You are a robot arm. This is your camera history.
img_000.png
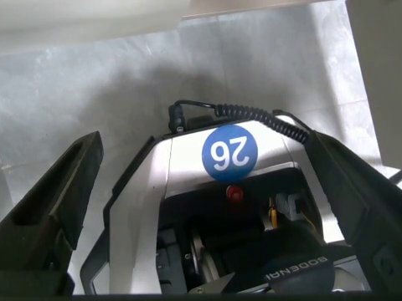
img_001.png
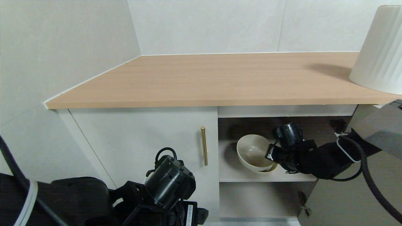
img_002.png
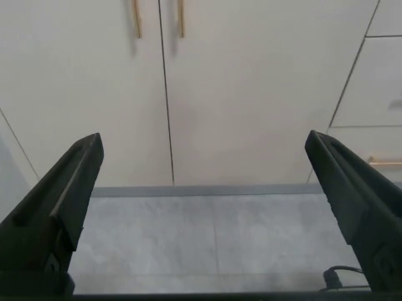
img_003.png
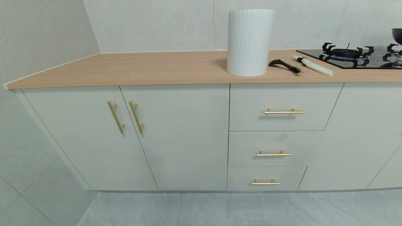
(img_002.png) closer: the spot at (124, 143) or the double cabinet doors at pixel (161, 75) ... the double cabinet doors at pixel (161, 75)
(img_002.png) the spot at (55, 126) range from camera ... 64cm
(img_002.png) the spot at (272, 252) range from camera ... 77cm
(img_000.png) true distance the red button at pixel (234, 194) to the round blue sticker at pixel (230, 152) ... 7cm
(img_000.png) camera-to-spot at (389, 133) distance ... 63cm
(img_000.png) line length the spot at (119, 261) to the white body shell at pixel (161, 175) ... 17cm
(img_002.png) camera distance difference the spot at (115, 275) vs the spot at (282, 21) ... 20cm
